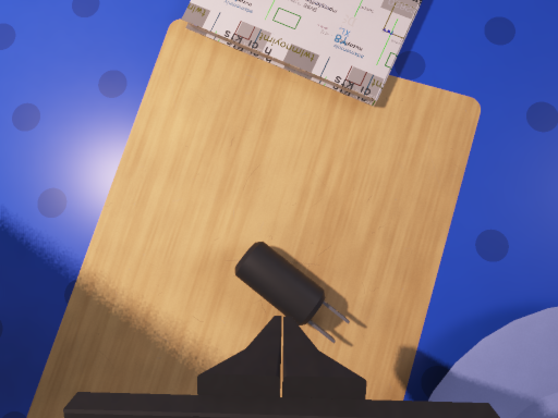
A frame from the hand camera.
Input: Compute the depth of the plug at (282, 285) in camera coordinates.
Output: ~17.8 cm
Input: What depth does the camera see the point at (181, 150) at?
Output: ~21.6 cm
Input: Give me the depth of the point at (80, 336).
Output: ~20.6 cm
Input: Report the depth value at the point at (402, 135).
Output: ~21.1 cm
Input: Estimate depth: the point at (408, 320).
Output: ~19.9 cm
Input: What's the distance from my viewpoint to the point at (530, 26)?
Output: ~21.5 cm
